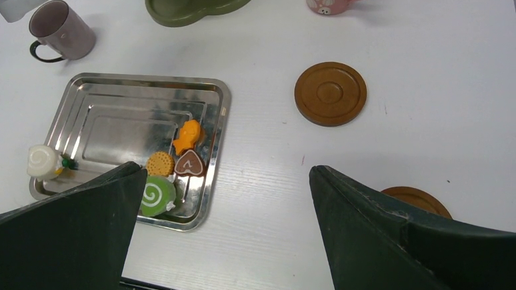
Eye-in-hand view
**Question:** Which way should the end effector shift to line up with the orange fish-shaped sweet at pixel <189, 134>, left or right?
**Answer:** Left

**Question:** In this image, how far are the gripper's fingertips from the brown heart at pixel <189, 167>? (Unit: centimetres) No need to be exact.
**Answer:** 32 cm

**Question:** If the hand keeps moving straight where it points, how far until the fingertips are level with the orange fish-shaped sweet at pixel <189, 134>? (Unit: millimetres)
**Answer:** 219 mm

